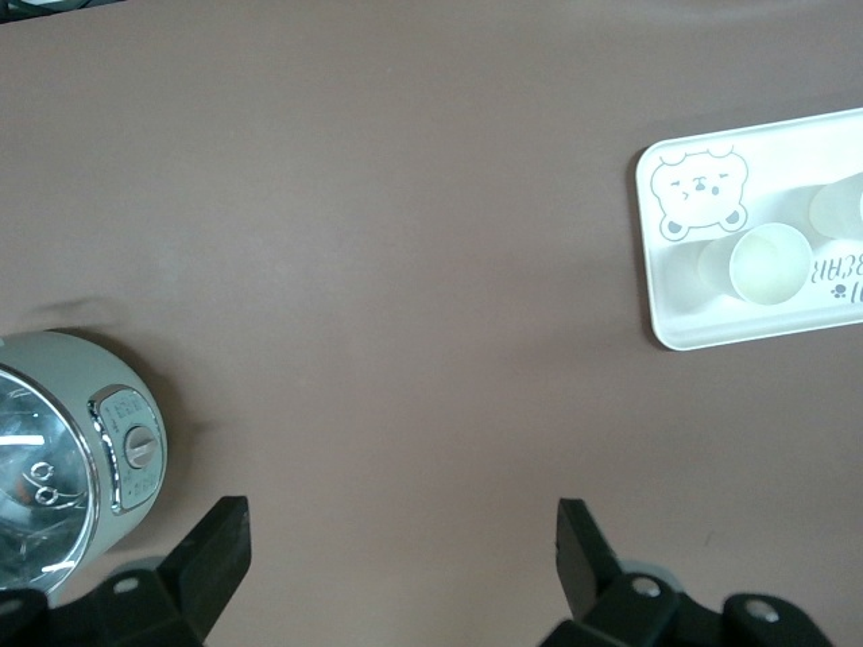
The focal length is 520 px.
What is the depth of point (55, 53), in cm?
53.7
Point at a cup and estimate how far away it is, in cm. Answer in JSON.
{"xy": [759, 266], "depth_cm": 47.7}
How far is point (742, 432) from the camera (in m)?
0.58
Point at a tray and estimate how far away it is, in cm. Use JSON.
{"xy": [708, 188], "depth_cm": 54.7}
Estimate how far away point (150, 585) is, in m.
0.10
